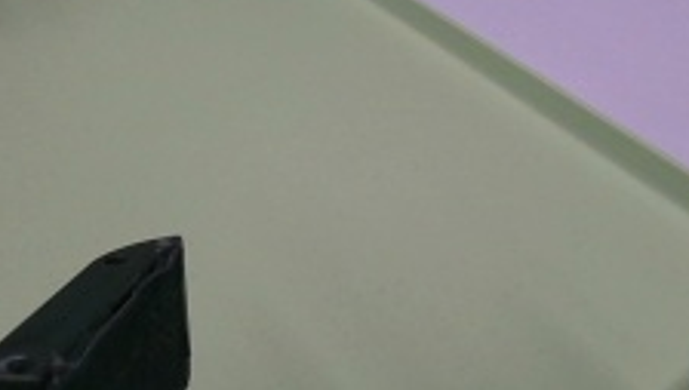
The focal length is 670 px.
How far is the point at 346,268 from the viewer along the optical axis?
21.9 cm

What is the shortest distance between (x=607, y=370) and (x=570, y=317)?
0.020 m

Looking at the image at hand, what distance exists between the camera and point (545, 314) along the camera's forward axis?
0.661 ft

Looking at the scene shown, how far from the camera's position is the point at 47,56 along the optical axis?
0.320 m

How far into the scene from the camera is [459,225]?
23.0 centimetres

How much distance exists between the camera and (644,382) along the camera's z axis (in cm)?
18.4

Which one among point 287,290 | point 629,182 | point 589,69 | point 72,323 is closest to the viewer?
point 72,323

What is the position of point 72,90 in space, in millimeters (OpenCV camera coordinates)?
(-118, -45, 300)

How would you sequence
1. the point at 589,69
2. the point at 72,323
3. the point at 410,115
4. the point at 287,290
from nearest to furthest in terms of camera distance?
1. the point at 72,323
2. the point at 287,290
3. the point at 410,115
4. the point at 589,69

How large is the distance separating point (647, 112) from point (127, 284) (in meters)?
0.255

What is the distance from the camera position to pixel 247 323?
8.07 inches

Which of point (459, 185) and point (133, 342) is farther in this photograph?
point (459, 185)

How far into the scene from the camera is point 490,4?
1.128ft

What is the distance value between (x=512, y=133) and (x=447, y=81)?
0.042 metres

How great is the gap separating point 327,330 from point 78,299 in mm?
130

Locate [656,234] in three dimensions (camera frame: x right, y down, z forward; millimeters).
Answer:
(107, 14, 223)

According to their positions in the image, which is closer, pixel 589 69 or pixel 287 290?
pixel 287 290

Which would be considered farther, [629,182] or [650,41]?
[650,41]

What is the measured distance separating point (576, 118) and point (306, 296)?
0.427 ft

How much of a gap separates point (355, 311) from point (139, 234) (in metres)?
0.082

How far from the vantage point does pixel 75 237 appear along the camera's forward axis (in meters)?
0.235

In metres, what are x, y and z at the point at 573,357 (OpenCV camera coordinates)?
(0.067, 0.048, 0.190)

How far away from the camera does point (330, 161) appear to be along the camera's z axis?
0.843 ft
